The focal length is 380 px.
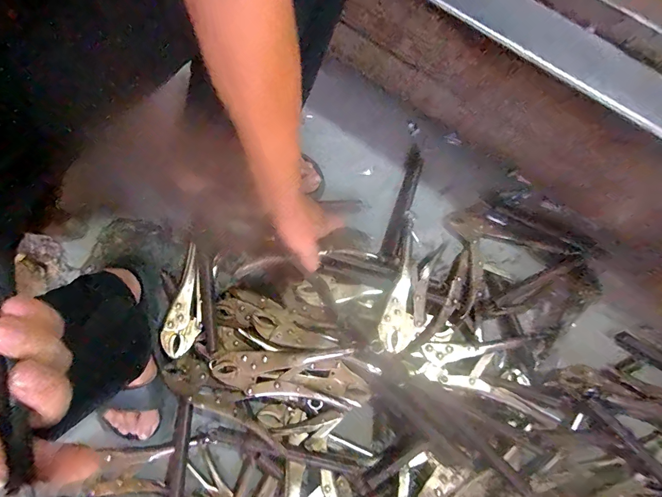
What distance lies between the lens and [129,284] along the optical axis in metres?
0.577

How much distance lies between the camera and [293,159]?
416 mm

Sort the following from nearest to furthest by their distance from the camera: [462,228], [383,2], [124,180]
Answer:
1. [383,2]
2. [124,180]
3. [462,228]

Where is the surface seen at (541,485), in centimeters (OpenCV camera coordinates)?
(28.8, 32.9, 56.5)

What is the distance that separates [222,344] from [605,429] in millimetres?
593

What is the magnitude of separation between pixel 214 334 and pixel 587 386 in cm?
57.7

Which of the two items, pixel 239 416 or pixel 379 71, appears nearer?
pixel 239 416

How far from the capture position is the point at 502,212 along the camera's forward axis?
73.2 cm

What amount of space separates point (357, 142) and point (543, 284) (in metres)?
0.407

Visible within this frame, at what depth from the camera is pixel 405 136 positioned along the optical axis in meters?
0.755

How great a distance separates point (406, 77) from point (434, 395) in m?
0.481

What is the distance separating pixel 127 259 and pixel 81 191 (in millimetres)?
125

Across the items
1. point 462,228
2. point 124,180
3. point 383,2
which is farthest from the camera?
point 462,228

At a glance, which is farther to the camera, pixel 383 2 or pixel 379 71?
pixel 379 71

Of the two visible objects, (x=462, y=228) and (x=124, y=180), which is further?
(x=462, y=228)

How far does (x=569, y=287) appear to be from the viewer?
0.691 meters

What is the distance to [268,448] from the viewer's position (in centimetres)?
52.9

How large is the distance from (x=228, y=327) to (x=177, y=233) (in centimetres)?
17.9

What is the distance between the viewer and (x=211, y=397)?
0.544m

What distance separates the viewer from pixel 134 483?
1.740 feet

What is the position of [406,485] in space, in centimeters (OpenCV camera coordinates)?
(10.3, 33.3, 55.2)

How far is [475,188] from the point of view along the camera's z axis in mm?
741

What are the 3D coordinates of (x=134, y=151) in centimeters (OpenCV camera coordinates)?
(-31.8, -15.6, 58.7)
